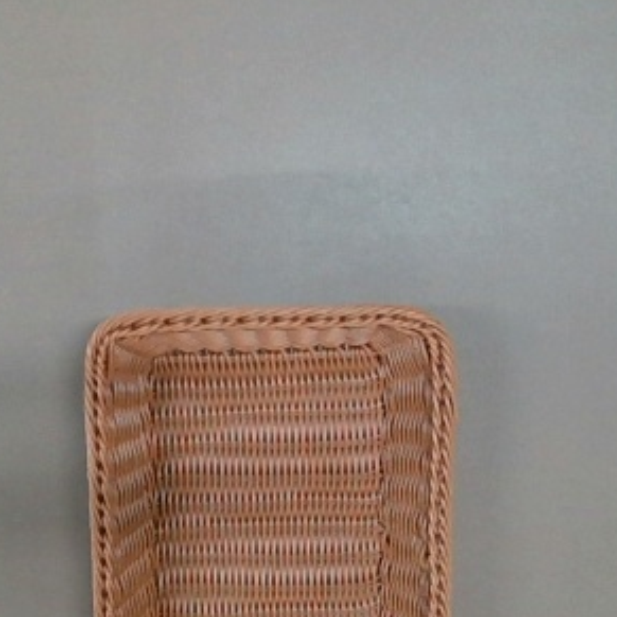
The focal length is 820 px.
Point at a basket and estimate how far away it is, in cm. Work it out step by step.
Location: (272, 446)
Endpoints: (94, 548), (448, 548)
Span in the image = 448 - 94 = 354 px
Real span: about 24.0 cm
Depth = focal length * real span / span in the image = 820 * 24.0 / 354 = 55.6 cm
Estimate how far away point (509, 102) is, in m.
0.575
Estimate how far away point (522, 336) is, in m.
0.593
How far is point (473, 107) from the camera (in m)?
0.575
